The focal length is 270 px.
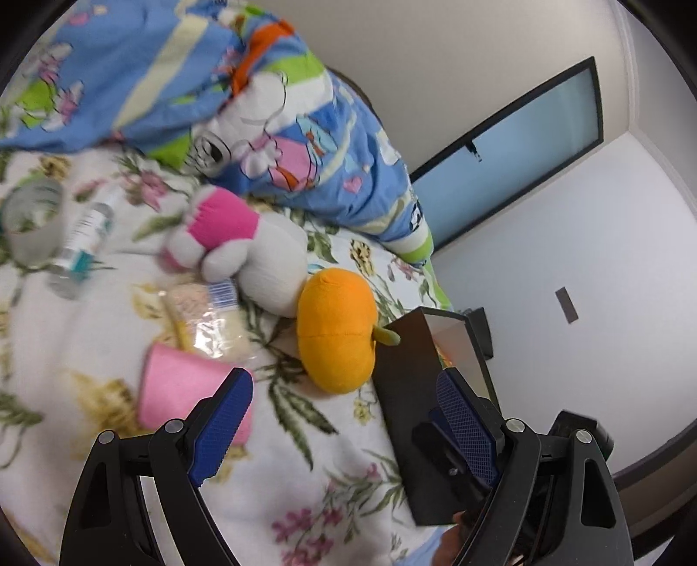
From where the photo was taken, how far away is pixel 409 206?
0.551m

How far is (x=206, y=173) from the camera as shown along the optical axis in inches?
12.13

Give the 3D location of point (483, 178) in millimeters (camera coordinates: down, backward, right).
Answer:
(-782, -1480, 904)

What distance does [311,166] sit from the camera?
1.201 ft

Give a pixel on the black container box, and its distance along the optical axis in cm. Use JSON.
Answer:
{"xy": [404, 392], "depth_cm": 34.4}

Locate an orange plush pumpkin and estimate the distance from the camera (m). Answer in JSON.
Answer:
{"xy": [337, 328], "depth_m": 0.246}

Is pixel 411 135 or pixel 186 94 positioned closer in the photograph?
pixel 186 94

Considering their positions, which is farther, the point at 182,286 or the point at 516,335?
the point at 516,335

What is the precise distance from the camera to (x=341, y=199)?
435mm

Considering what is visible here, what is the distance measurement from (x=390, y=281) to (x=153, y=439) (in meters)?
0.539

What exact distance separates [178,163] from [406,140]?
1.204 m

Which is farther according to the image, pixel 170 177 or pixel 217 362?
pixel 170 177

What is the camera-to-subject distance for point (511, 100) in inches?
36.84

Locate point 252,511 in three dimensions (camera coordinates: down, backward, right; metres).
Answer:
(0.193, -0.174, -0.084)

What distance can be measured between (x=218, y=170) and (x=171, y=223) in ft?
0.350

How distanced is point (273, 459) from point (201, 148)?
1.227 ft

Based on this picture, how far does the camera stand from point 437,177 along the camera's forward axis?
142.7cm

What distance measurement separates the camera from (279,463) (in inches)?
8.63

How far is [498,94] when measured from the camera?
91.6 centimetres
